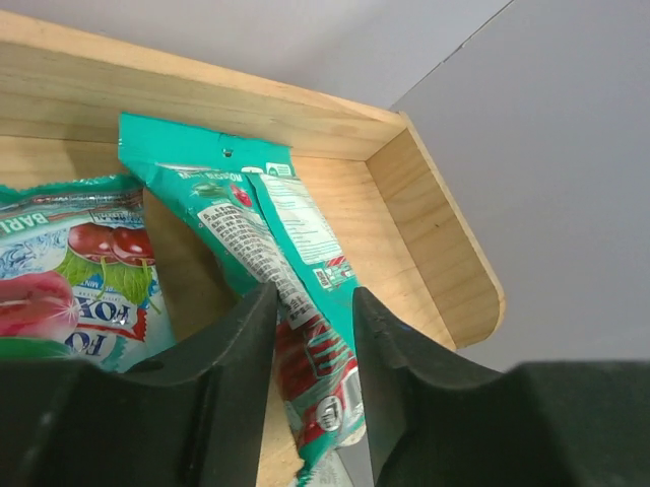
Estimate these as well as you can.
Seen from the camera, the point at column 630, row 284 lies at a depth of 42 centimeters.
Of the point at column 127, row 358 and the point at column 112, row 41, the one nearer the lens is the point at column 127, row 358.
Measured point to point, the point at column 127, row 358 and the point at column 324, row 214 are 18 centimeters apart.
